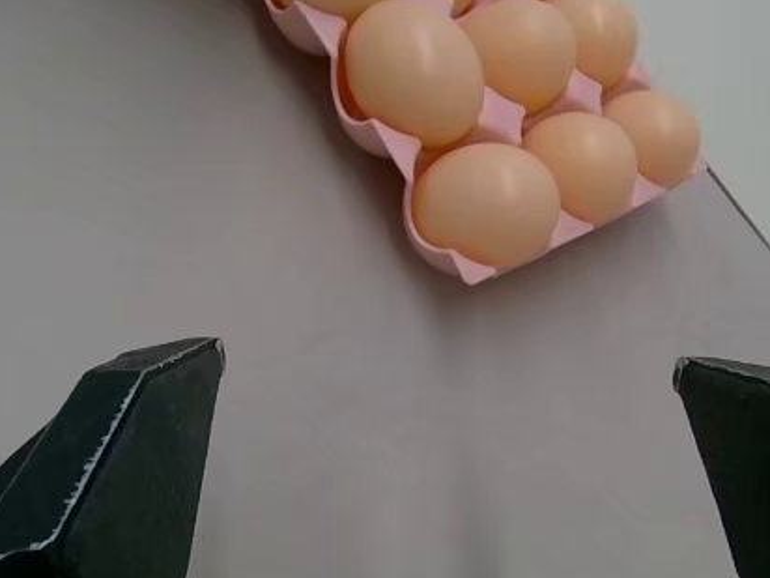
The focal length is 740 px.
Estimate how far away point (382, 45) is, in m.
0.218
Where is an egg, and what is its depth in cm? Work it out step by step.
Pixel: (488, 199)
Edges: (415, 181), (555, 221)
Span in pixels = √((555 − 415)² + (221 − 181)²) = 146 px
Physical span ≈ 4.3 cm
Distance = focal length × physical span ÷ span in pixels = 740 × 4.3 ÷ 146 = 21.8 cm
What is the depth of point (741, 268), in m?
0.306
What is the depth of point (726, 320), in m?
0.286
